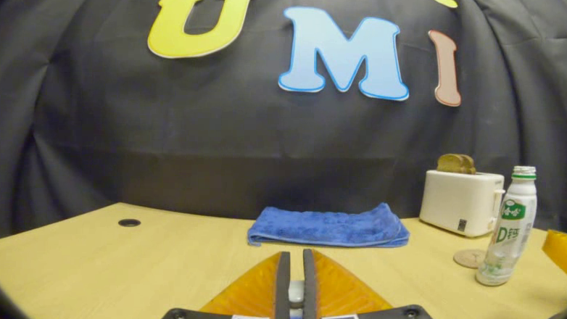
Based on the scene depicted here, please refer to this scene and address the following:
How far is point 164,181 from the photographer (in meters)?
0.60

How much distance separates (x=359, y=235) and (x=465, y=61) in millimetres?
797

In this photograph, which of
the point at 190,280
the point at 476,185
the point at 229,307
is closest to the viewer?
the point at 229,307

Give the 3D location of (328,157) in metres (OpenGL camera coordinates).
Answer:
(0.115, 0.005, -0.591)

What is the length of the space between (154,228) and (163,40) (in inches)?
24.22

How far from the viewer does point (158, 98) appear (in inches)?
22.69

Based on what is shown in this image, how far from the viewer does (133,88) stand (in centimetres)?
56.6

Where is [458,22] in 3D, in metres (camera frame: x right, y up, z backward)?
(0.723, 0.646, -0.580)

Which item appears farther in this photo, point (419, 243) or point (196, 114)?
point (196, 114)

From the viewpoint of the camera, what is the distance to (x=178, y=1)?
0.56m

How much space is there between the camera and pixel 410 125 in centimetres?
58.9

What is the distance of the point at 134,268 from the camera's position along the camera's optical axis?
285 mm

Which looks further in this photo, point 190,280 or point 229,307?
point 190,280

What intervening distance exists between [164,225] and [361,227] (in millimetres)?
477

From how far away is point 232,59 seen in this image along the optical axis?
0.58 meters

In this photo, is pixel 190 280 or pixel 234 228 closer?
pixel 190 280

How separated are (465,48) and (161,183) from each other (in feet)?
3.93

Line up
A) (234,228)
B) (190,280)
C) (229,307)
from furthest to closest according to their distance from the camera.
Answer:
(234,228)
(190,280)
(229,307)

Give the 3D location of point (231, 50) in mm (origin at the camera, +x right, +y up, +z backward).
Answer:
(-150, 350, -578)

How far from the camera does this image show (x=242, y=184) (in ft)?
1.96

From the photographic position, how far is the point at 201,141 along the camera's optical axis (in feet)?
1.93

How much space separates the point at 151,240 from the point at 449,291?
56.0 cm

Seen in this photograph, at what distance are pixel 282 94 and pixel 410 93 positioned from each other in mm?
381
